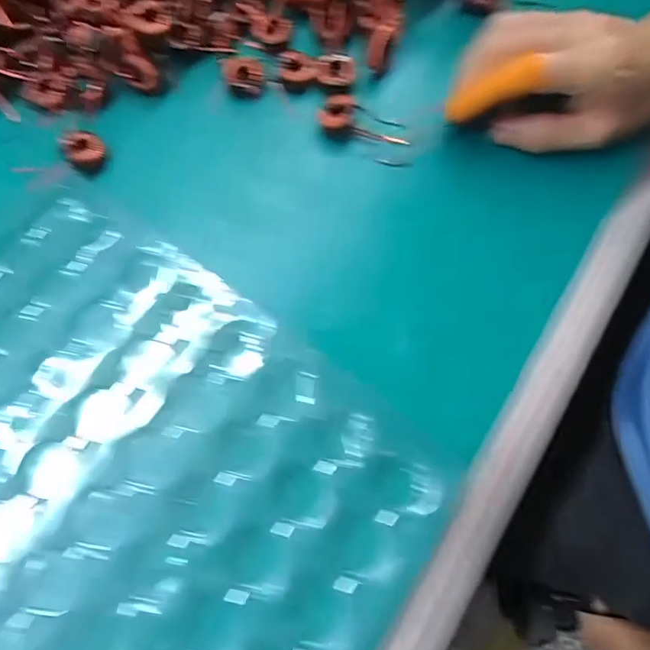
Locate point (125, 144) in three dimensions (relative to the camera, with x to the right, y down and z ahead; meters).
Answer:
(-0.132, -0.119, 0.272)

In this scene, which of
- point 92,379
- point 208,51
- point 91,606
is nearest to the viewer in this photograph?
point 91,606

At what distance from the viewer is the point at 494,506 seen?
23.8 cm

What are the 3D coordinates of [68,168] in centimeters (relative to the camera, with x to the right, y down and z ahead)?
(-16.2, -9.9, 25.7)

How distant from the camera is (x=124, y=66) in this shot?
10.43 inches

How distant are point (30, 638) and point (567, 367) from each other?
290mm

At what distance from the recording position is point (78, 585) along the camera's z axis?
8.07 inches

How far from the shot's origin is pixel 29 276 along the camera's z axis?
0.24m

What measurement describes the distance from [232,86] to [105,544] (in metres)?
0.28

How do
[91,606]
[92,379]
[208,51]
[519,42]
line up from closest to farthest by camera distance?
[91,606] → [92,379] → [519,42] → [208,51]

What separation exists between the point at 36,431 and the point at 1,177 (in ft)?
0.53

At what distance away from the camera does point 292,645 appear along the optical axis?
20.8 cm

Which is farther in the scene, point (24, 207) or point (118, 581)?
point (24, 207)

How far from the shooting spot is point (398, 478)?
23.4cm

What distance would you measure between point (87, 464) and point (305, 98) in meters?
0.26

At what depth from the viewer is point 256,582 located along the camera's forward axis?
0.21m

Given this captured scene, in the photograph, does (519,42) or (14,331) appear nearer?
(14,331)

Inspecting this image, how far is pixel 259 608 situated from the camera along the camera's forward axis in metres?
0.21

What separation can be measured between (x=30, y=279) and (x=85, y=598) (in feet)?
0.54

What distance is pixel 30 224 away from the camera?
0.25 metres

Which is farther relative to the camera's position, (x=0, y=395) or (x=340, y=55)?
(x=340, y=55)

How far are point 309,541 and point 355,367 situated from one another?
3.46 inches

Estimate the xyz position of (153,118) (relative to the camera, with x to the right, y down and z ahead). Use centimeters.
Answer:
(-11.7, -14.1, 28.3)
